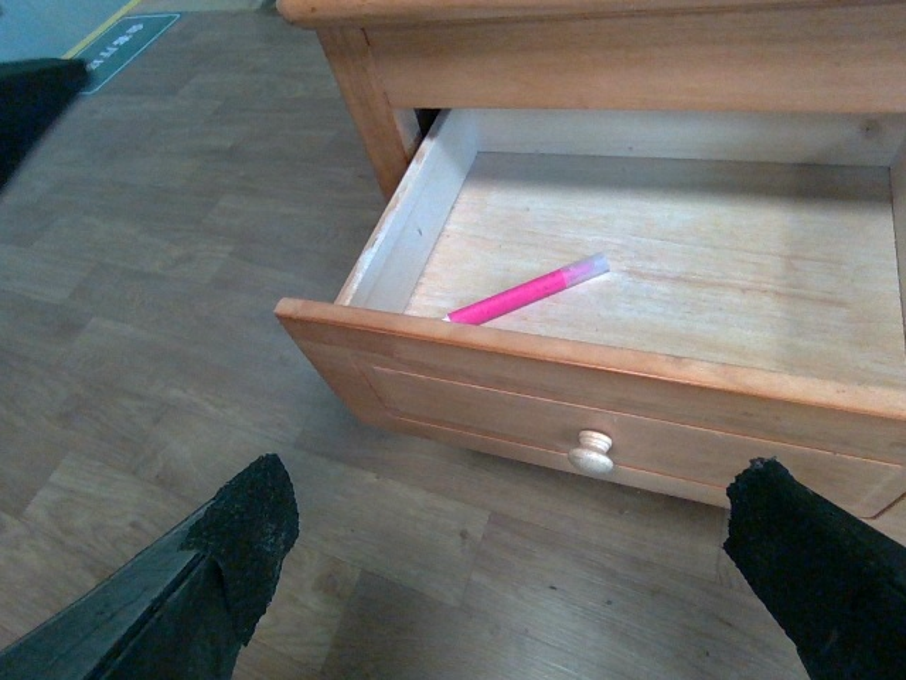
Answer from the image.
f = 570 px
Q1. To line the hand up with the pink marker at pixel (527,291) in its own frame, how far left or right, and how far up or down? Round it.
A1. Move the gripper 5 cm to the right and 11 cm down.

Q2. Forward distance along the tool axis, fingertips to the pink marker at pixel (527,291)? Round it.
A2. I'd say 31 cm.

